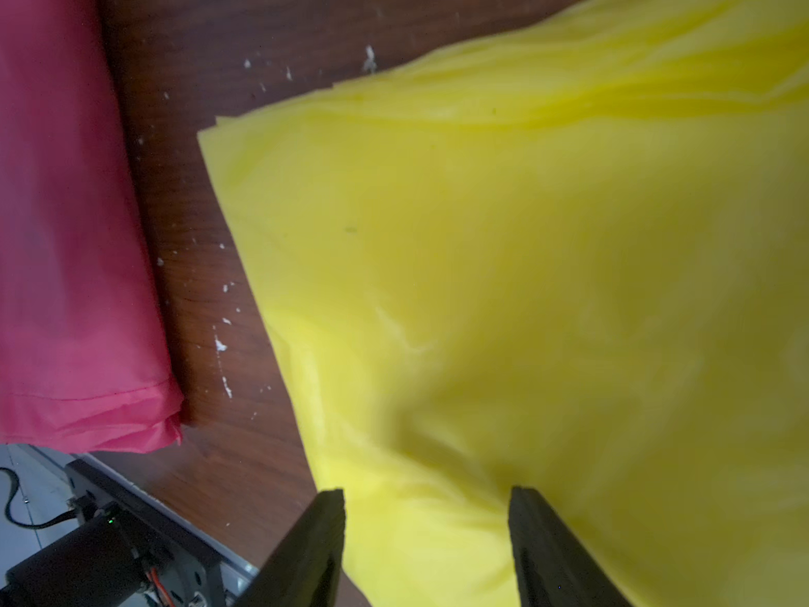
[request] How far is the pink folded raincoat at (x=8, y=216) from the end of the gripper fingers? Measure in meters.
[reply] 0.217 m, roughly.
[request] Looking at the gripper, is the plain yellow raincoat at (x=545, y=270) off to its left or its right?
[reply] Right!
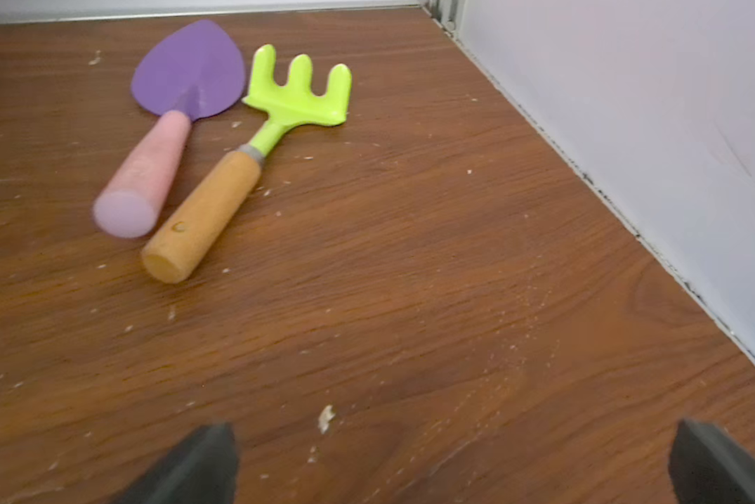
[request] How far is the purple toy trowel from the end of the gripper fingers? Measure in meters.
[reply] 0.351 m, roughly.
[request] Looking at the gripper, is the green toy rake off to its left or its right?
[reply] Left!
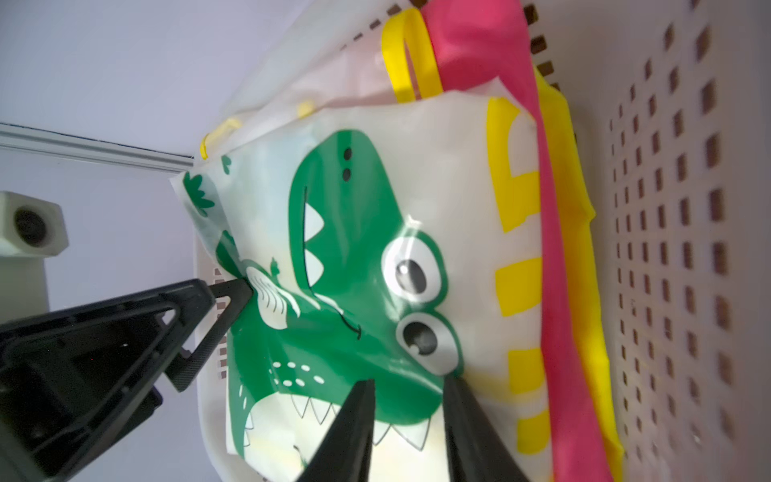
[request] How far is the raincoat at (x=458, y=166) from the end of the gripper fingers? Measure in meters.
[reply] 0.075 m, roughly.
